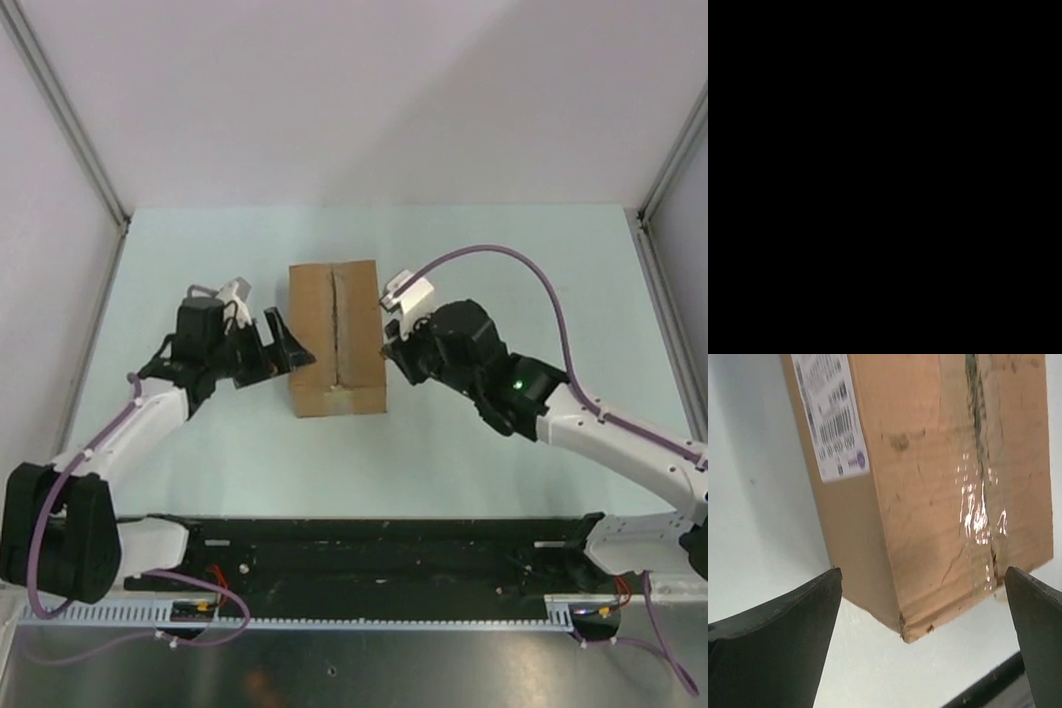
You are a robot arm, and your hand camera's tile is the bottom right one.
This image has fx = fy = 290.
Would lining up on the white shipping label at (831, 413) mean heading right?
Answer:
no
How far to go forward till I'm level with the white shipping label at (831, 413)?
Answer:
74 millimeters
